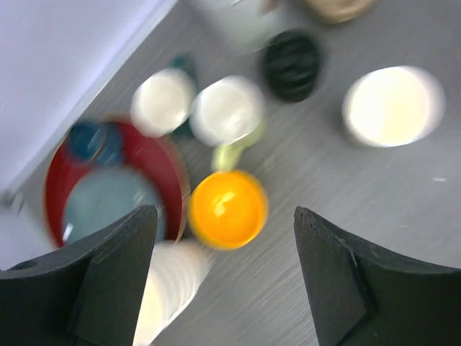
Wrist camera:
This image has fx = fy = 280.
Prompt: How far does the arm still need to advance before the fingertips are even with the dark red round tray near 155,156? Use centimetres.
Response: 26.4 centimetres.

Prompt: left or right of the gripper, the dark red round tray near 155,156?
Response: Left.

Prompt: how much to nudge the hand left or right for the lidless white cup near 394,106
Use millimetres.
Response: 186 millimetres right.

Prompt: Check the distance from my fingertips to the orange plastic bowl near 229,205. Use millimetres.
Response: 297 millimetres.

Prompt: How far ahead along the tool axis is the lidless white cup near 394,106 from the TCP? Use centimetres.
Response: 17.4 centimetres.

